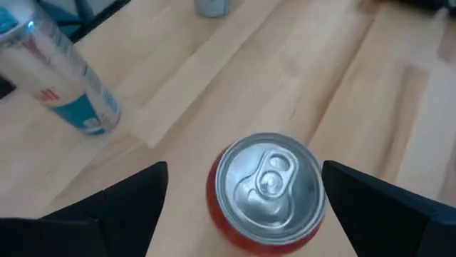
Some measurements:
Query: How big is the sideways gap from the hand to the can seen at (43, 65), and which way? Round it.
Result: 0.14 m to the left.
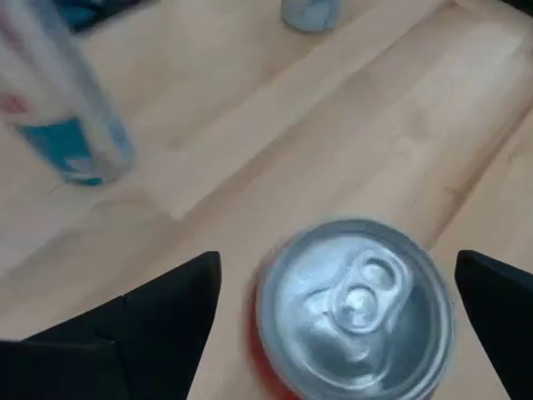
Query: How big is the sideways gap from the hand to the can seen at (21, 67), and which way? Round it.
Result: 0.14 m to the left.
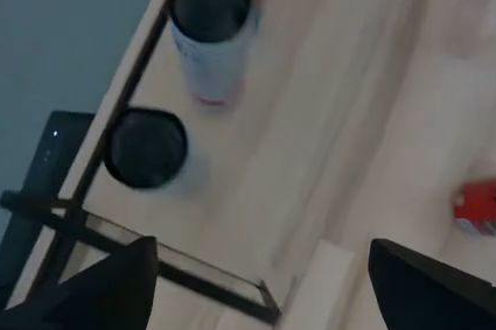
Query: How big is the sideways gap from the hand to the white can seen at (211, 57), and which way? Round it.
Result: 0.03 m to the left.
